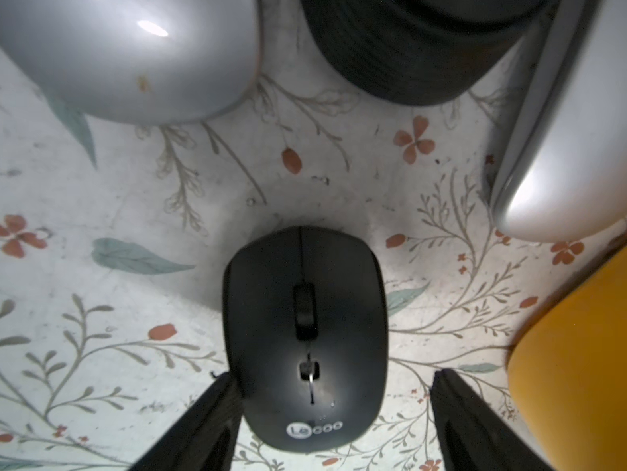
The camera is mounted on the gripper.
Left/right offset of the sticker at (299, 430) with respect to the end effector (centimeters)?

left 1.1 centimeters

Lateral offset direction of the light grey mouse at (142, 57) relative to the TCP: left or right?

left

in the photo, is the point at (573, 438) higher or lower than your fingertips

lower

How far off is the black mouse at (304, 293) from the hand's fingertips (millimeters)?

37 millimeters

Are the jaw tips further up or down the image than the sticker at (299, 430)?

up

